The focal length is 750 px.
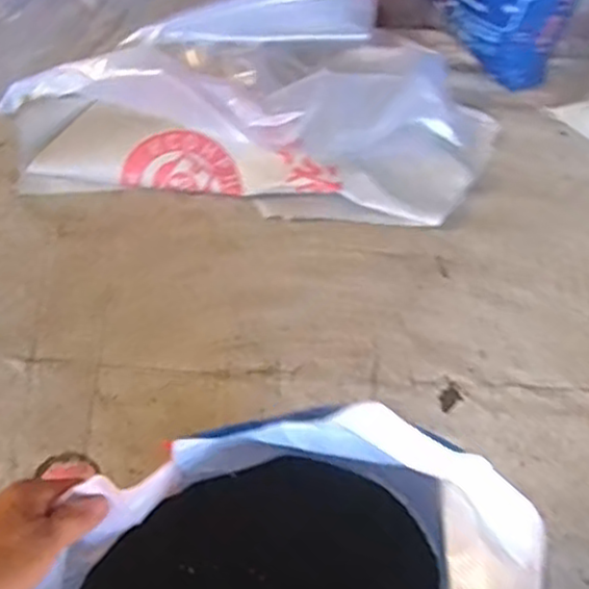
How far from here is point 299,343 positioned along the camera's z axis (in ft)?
4.634

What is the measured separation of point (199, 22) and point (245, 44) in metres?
0.108

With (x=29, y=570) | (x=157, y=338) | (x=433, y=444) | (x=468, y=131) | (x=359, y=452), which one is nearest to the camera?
(x=29, y=570)

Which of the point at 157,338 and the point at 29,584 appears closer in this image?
the point at 29,584

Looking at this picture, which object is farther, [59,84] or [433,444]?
[59,84]

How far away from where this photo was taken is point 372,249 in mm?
1474

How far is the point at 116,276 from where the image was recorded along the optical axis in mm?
1430

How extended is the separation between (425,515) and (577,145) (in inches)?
45.57

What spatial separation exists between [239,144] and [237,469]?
2.925ft

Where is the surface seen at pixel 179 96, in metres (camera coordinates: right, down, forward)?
(-0.227, -0.391, 1.451)

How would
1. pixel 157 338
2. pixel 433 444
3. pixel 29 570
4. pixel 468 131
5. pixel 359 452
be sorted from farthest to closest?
pixel 468 131, pixel 157 338, pixel 359 452, pixel 433 444, pixel 29 570

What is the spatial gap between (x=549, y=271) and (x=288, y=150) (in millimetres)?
555

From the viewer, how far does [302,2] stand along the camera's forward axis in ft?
5.225

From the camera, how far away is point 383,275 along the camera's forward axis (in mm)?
1458

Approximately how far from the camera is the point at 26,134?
1.480 m

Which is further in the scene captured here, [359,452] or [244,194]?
[244,194]

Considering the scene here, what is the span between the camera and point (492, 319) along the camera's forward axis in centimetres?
144.3

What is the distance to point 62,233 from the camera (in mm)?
1446

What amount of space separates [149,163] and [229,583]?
97.0 centimetres

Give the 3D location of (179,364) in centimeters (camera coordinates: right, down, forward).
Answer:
(-21.4, 13.0, 137.7)

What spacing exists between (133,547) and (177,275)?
82.6cm

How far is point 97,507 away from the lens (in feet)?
1.602

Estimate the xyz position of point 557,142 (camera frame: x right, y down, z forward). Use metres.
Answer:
(0.548, -0.321, 1.615)
